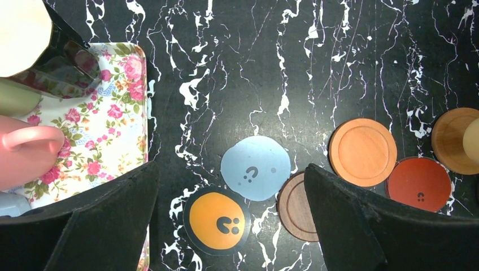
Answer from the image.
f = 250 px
Direction check: does moving the floral tray near <100, 119> to the yellow-orange coaster near <217, 217> mean going left or right in the image?
Right.

quick one: does the red coaster near <418, 183> move right or left to get to the yellow-orange coaster near <217, 217>?
Left.

If the light wooden coaster near <451, 125> moves right, does it get farther from the gripper? Yes or no?
Yes.

With respect to the image's vertical axis, is the light wooden coaster near <451, 125> displaced down or up from the red coaster near <418, 183>?
Up.

